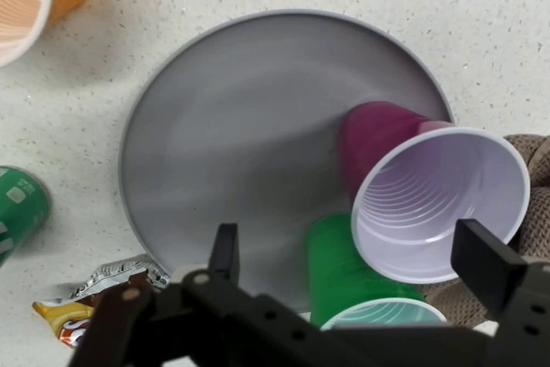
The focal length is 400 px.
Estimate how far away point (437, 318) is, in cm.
24.4
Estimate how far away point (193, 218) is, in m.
0.340
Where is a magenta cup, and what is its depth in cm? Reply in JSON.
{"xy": [433, 173], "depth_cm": 26.2}
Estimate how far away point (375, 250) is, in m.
0.226
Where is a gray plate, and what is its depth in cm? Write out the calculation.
Pixel: (227, 159)
Opposite edges: (172, 270), (360, 22)
Span in pixels = sqrt((360 - 172)^2 + (270 - 22)^2) = 311 px
Real span: about 25.1 cm
Depth = focal length * real span / span in pixels = 400 * 25.1 / 311 = 32.3 cm
